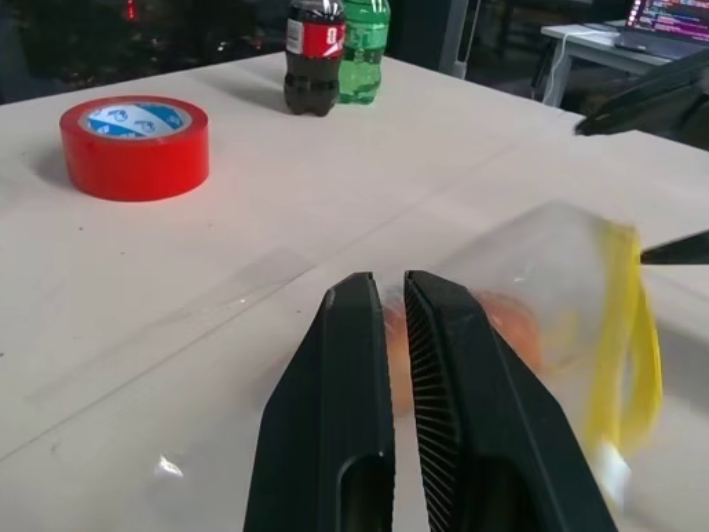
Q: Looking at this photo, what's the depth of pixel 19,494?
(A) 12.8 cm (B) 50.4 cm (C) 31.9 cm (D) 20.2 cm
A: (D) 20.2 cm
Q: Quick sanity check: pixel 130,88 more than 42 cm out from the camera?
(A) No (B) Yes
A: (B) Yes
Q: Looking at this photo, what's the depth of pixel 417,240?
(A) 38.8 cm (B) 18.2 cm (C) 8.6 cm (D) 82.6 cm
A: (A) 38.8 cm
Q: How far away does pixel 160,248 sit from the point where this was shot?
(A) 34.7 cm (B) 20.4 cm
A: (A) 34.7 cm
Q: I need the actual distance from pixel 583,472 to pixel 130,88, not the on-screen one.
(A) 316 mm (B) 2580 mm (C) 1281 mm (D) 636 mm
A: (D) 636 mm
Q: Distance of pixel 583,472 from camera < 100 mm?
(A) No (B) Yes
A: (B) Yes
